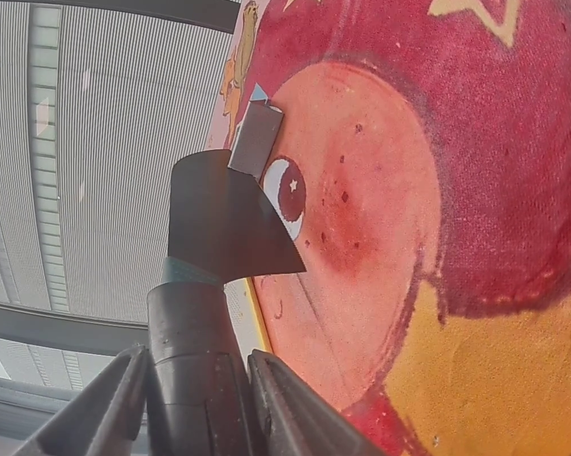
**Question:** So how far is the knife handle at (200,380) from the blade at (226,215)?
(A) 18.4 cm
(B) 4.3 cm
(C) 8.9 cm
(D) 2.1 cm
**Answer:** (C)

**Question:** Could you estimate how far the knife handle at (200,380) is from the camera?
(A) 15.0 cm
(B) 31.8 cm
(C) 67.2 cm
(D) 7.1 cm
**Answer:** (D)

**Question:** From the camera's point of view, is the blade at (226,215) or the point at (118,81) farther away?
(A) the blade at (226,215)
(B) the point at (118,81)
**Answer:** (B)

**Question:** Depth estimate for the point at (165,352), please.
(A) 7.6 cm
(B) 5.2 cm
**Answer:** (A)

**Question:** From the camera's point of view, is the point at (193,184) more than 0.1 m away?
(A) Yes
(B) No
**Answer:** (A)

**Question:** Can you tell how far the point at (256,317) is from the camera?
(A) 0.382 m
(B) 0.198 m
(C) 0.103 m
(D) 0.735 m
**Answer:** (B)

